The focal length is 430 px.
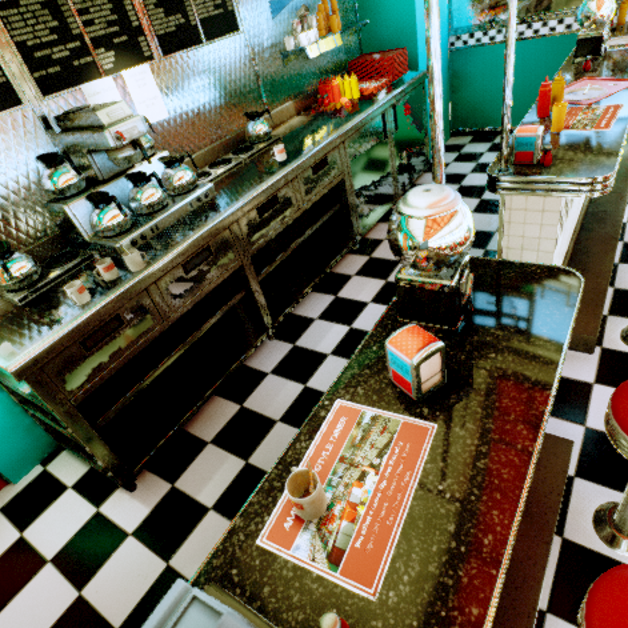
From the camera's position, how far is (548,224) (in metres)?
2.34

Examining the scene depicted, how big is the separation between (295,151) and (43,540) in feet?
10.5

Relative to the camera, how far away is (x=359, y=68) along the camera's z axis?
481 cm

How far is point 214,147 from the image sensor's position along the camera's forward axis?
3.66m

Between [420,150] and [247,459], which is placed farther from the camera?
[420,150]

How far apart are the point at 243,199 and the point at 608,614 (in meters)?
2.70

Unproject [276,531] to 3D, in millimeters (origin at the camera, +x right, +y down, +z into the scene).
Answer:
(-92, 539, 1049)

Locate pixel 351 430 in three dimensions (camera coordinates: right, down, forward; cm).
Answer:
(11, 34, 124)

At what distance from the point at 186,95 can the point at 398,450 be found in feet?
10.8

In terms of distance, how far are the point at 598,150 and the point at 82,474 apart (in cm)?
369

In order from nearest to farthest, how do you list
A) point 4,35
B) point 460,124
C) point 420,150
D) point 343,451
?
1. point 343,451
2. point 4,35
3. point 420,150
4. point 460,124

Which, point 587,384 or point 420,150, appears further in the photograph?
point 420,150

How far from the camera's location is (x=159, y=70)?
317cm

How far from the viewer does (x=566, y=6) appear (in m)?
4.83

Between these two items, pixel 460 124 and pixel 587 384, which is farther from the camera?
pixel 460 124

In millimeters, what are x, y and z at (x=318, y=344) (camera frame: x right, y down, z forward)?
(33, 241, 3334)

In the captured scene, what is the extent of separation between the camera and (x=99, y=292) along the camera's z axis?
2.29 meters

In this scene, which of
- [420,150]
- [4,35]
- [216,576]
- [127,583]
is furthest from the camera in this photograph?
[420,150]

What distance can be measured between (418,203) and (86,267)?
7.07ft

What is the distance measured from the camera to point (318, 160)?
353 centimetres

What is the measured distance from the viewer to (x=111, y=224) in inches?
97.7

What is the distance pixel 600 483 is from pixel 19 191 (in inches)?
141

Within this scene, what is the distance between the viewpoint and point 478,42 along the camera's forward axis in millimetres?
5443
